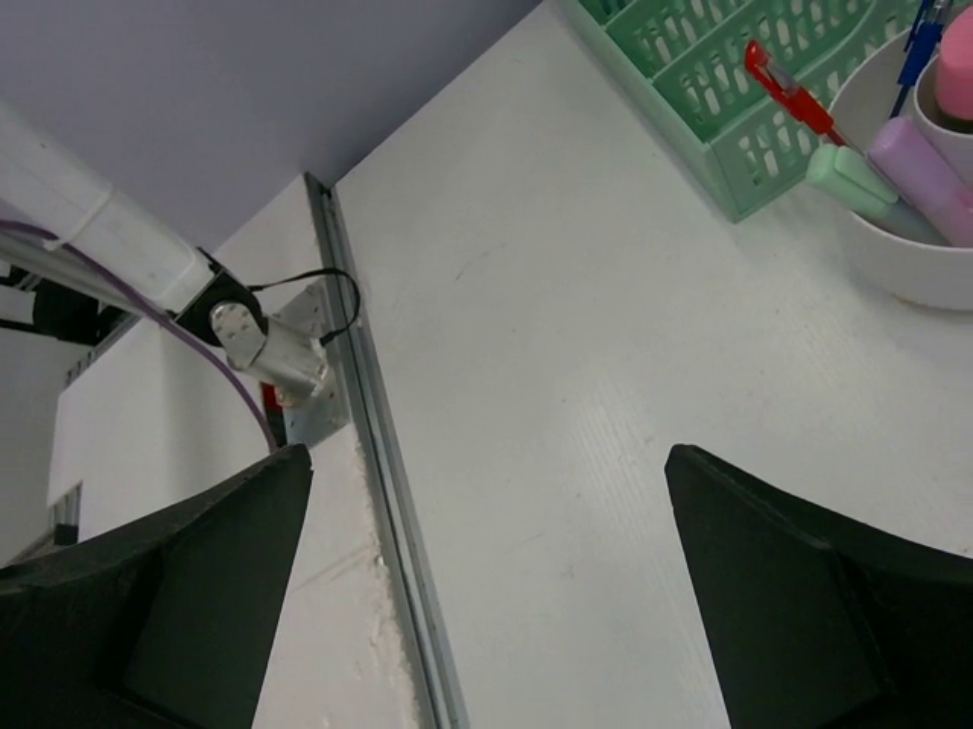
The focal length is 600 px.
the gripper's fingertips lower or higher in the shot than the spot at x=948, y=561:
higher
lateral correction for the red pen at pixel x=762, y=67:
right
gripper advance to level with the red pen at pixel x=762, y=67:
231 mm
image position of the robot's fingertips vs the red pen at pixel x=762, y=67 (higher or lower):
lower
